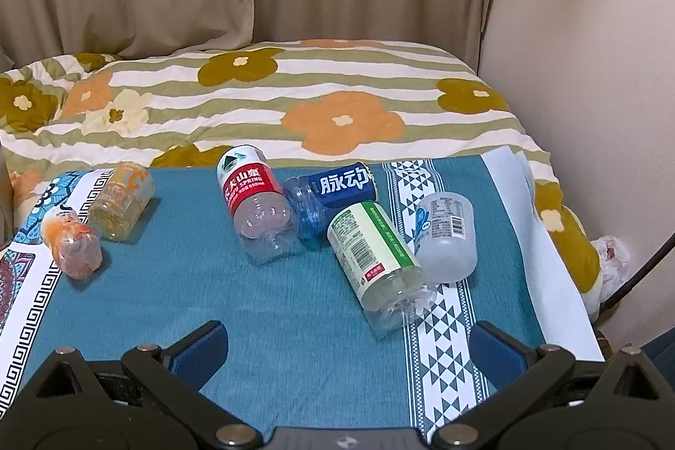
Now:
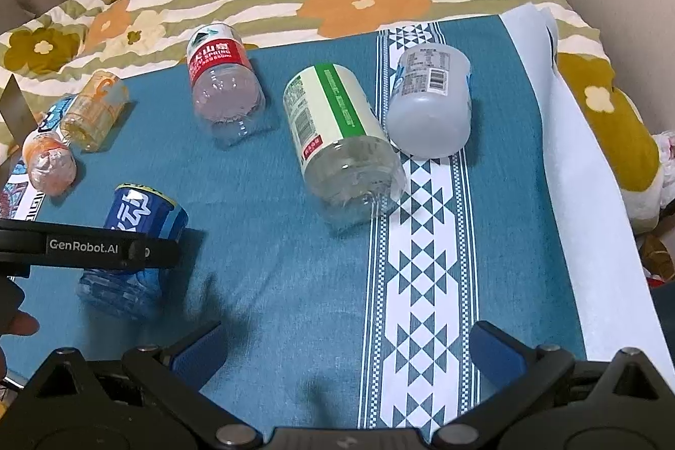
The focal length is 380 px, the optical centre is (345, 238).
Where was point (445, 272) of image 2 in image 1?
[462, 367]
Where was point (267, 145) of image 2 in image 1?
[308, 266]
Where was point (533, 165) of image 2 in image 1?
[516, 286]
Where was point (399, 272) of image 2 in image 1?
[430, 369]
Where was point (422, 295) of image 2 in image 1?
[448, 384]
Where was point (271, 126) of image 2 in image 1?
[305, 248]
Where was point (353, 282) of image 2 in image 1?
[396, 379]
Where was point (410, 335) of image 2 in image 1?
[443, 414]
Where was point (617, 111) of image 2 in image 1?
[566, 230]
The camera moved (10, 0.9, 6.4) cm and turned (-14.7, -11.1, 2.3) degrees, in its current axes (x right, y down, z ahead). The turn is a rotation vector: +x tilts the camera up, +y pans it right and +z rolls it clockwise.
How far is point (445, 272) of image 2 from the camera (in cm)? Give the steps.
Match in image 1: (462, 367)
Lens distortion: too large to triangulate
Depth by eye ≈ 23.5 cm
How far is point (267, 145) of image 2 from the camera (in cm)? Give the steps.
Match in image 1: (308, 266)
Lens distortion: small
With the camera's turn undone = (308, 266) rotated by (14.7, 11.1, -2.3) degrees = (381, 167)
Disparity in x = 381 − 267 = 114 px
Pixels from centre = 381 − 345 = 36 px
Depth = (focal length × move right − pixels from centre × move ahead) / disparity = (380 × 10 − 36 × 6.4) / 114 = (3800 − 230.4) / 114 = 3569.6 / 114 = 31.3 cm
